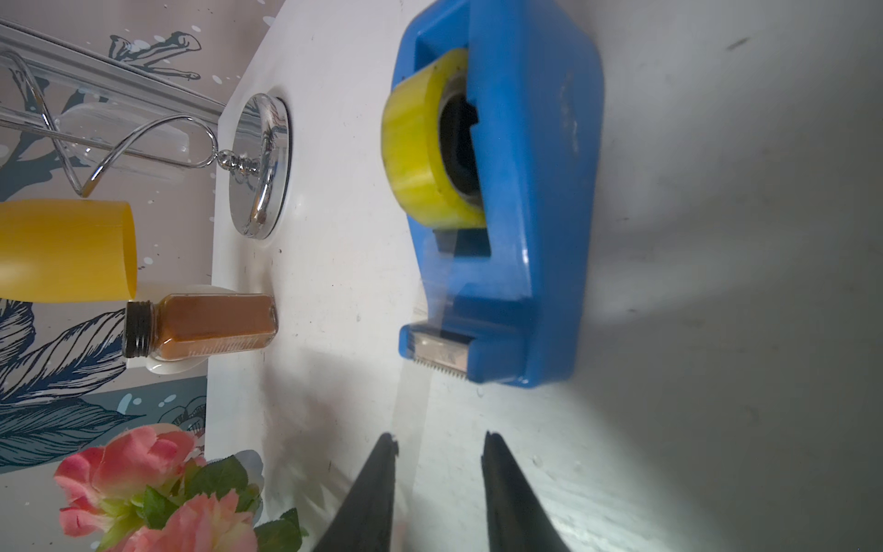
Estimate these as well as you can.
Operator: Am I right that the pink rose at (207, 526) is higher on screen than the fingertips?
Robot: No.
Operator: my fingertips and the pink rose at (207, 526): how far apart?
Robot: 0.152 m.
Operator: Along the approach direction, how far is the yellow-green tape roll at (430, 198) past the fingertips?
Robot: 0.021 m.
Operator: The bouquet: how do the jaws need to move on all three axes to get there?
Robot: 0.197 m to the left, then 0.146 m down, then 0.064 m forward.
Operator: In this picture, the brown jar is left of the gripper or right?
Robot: Left.
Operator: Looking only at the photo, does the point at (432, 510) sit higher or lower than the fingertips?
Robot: Lower.
